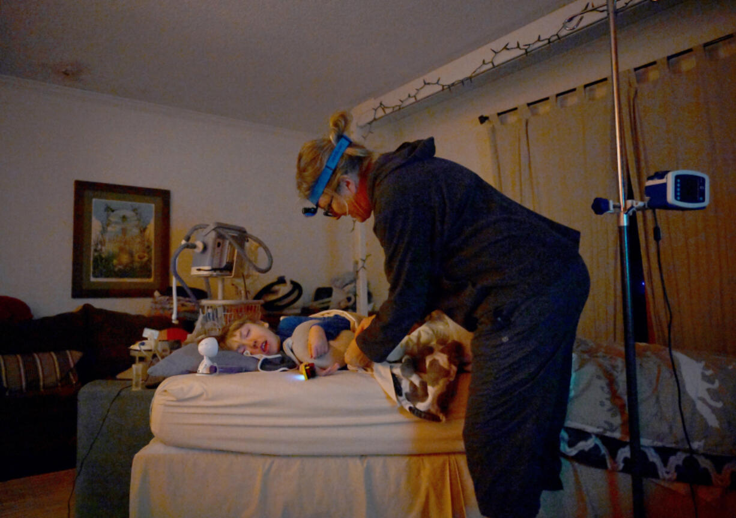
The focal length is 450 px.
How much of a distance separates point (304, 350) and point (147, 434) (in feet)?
2.20

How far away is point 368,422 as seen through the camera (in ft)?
4.69

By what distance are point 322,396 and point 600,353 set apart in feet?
3.09

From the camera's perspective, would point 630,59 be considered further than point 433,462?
Yes

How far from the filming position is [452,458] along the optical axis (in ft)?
4.58

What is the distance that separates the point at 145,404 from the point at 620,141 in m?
1.85

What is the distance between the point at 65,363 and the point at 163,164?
1.66 meters

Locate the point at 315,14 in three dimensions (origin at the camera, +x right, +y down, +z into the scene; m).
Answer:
(-0.28, -1.32, 2.43)

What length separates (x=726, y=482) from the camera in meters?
1.20

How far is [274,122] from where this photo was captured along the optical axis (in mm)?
4020

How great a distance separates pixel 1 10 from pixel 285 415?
256 centimetres

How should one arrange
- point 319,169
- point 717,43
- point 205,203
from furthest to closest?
point 205,203, point 717,43, point 319,169

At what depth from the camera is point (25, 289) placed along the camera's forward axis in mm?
3033

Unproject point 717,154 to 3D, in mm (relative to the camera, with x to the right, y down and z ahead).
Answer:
(1660, -498, 2146)

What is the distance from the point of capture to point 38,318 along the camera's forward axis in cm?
287

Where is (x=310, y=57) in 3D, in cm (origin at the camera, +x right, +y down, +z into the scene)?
(-37, -129, 289)

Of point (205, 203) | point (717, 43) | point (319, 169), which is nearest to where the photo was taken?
point (319, 169)

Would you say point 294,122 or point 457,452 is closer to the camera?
point 457,452

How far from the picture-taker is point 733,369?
130 cm

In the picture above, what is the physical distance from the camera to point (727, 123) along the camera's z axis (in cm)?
213

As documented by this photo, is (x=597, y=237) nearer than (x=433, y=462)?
No

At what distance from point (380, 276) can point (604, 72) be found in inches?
90.5

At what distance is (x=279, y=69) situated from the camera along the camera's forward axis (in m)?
3.04
